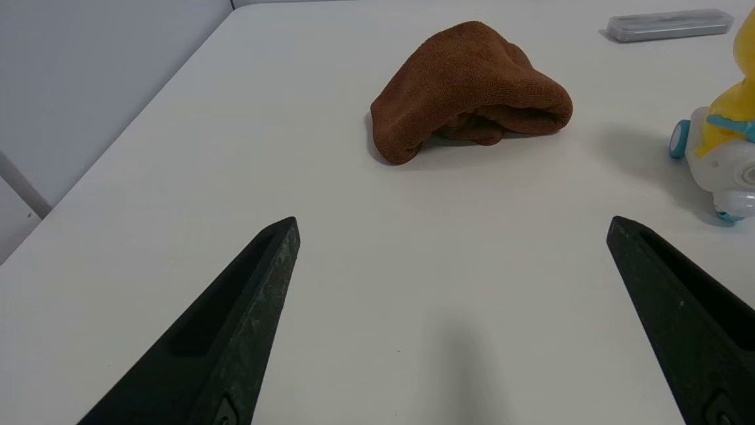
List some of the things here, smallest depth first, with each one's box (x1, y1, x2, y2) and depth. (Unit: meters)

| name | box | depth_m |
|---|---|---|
| brown cloth | [371, 21, 572, 164] | 0.264 |
| clear plastic case | [607, 9, 734, 42] | 0.430 |

